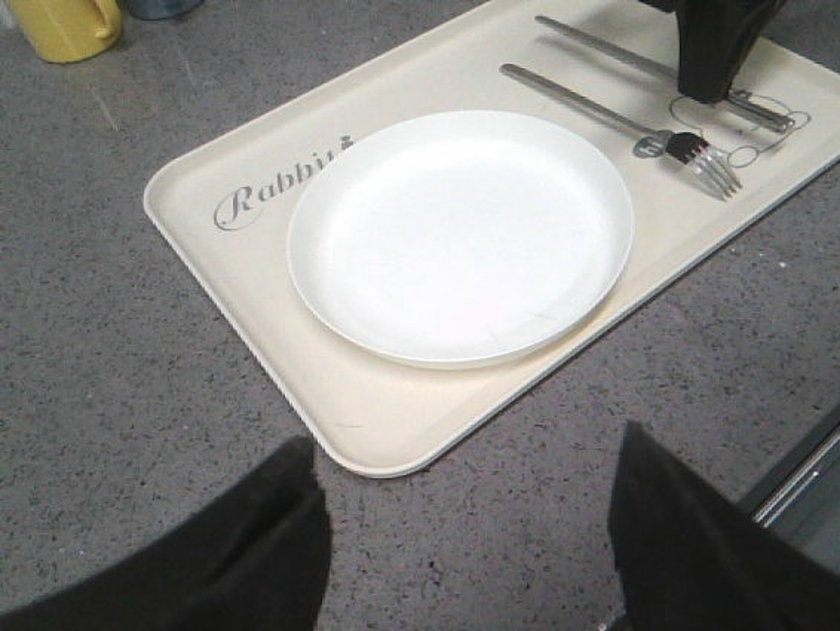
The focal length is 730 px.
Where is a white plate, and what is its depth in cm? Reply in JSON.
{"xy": [463, 236], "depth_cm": 40.0}
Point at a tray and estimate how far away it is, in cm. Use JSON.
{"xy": [383, 416], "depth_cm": 33.8}
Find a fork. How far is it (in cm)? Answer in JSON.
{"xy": [707, 162], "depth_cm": 41.1}
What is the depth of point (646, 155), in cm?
43.0
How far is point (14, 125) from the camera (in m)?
0.509
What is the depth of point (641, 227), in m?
0.396
